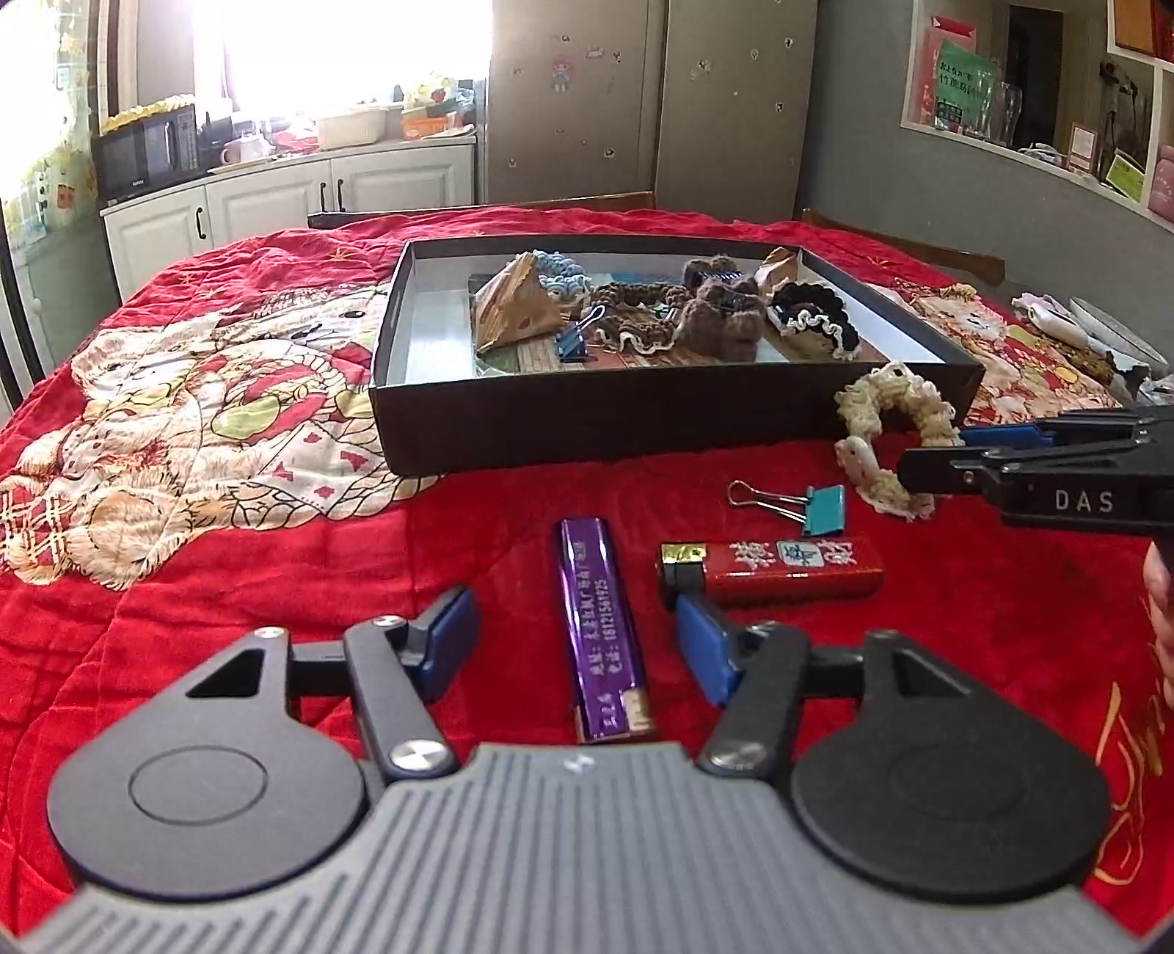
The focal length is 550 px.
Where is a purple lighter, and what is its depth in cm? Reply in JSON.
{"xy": [602, 624], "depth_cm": 15.3}
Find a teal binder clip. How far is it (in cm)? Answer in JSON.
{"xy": [808, 507], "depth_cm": 20.7}
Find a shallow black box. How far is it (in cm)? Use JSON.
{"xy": [661, 419], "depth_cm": 22.2}
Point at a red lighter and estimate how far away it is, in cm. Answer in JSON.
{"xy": [778, 569], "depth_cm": 17.1}
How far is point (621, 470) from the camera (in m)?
0.225
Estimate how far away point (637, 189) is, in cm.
134.0
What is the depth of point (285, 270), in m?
0.414
